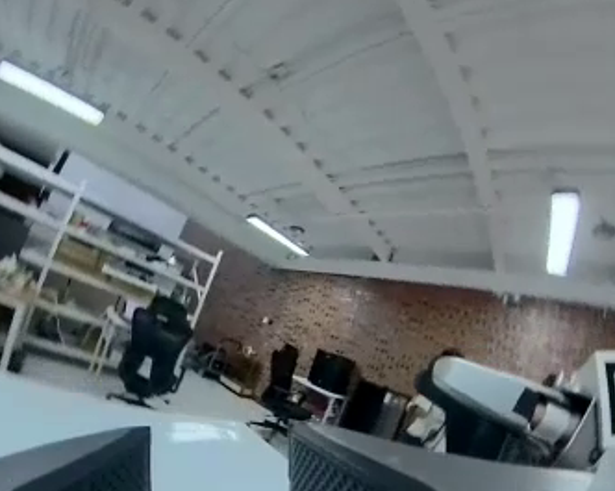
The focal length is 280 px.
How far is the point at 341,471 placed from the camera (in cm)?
6.5

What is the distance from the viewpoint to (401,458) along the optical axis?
60 millimetres

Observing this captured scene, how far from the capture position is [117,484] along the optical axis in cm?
4.7

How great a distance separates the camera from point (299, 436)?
8.3cm
